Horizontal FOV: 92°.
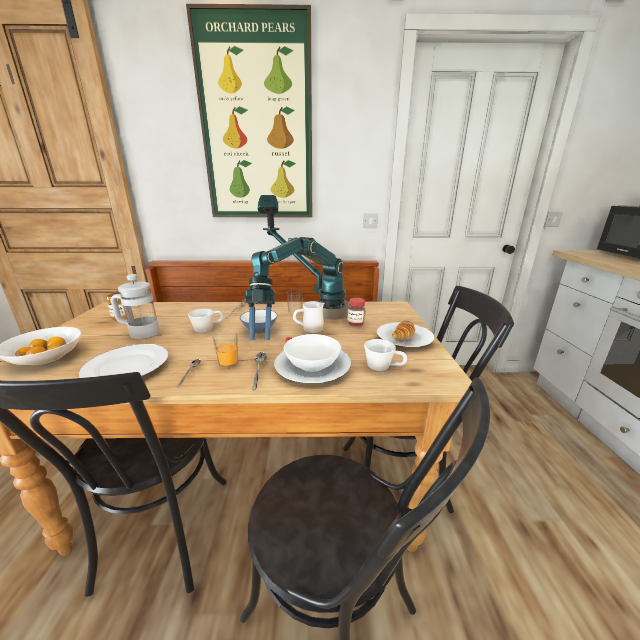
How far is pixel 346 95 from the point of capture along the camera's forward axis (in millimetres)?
1628

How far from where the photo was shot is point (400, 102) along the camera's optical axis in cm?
162.9

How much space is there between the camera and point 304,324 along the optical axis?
1161 millimetres

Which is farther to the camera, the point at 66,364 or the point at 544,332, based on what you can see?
the point at 544,332

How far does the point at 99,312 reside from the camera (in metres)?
1.351

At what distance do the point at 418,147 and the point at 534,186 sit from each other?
746 mm

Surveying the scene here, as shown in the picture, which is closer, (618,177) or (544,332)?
(618,177)

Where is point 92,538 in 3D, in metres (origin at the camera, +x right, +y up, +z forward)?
(-0.730, -0.701, 0.996)

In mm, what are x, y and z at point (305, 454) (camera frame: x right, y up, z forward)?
(-74, -685, 1579)

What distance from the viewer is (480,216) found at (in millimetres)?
1957

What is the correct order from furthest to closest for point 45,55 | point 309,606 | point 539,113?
point 539,113 → point 45,55 → point 309,606

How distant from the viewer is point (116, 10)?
4.873ft

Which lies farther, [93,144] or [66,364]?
[93,144]

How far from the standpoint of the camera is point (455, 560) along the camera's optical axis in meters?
1.130

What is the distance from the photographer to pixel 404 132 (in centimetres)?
168.2

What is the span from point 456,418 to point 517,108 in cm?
193.3

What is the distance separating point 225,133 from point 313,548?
1.881 m

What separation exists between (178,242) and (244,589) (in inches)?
68.73

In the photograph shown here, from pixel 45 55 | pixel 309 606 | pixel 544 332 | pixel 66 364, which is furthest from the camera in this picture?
pixel 544 332

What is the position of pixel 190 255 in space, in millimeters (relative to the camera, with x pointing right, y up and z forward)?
(-811, 404, 1942)

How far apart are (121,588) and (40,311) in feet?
5.823

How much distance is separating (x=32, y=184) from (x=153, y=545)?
1.945 m

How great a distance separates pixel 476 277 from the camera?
83.12 inches
